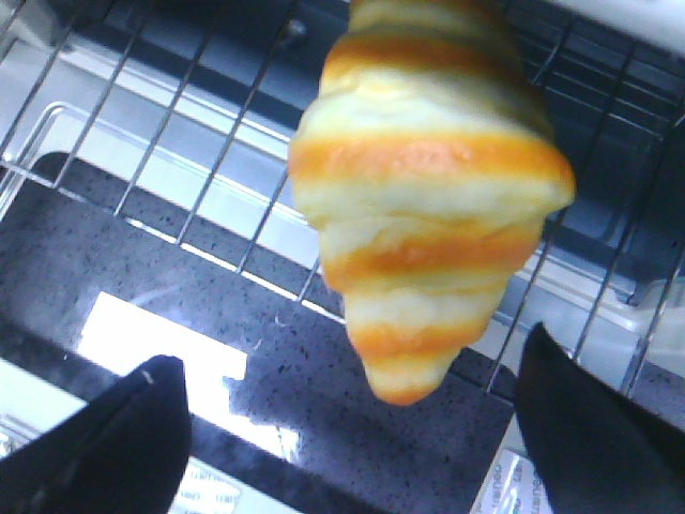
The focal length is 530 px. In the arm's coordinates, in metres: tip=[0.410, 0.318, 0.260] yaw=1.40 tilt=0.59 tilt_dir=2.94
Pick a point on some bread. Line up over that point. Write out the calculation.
Bread: pixel (429, 174)
Spot straight below the gripper: (345, 377)
Error right in the image ≈ 0.021 m
Error up in the image ≈ 0.053 m
Image right, in the arm's axes = (cos(yaw), sin(yaw)) = (cos(1.40), sin(1.40)) = (0.170, 0.985)
Image up, in the arm's axes = (-sin(yaw), cos(yaw)) = (-0.985, 0.170)
Move = error right * image right + error up * image up = 0.021 * (0.170, 0.985) + 0.053 * (-0.985, 0.170) = (-0.049, 0.030) m
New position = tip + move = (0.410, 0.318) + (-0.049, 0.030) = (0.361, 0.348) m
Distance to move = sqrt((-0.049)^2 + 0.030^2) = 0.057 m
Lined up before moving (within 0.02 m)? 0.057 >= 0.02, so no
